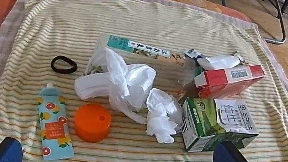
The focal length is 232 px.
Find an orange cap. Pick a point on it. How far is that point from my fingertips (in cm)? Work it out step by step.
Where the fingertips would meet: pixel (115, 136), depth ≈ 13.1 cm
Orange cap: pixel (93, 122), depth ≈ 27.6 cm
Forward = object depth - fingertip depth = 27.6 - 13.1 = 14.5 cm
Right of the fingertips ≈ -2.7 cm
Down from the fingertips ≈ 2.2 cm
Straight-line distance = √(forward² + right² + down²) = √(14.5² + (-2.7)² + 2.2²) = 14.9 cm
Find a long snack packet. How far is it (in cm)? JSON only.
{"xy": [136, 47], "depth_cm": 33.3}
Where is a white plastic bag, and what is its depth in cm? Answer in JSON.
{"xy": [118, 78], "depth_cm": 26.3}
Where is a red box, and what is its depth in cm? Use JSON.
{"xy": [227, 78], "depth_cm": 28.8}
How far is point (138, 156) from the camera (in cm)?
27.4
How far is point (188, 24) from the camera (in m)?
0.504
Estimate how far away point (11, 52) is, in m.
0.356
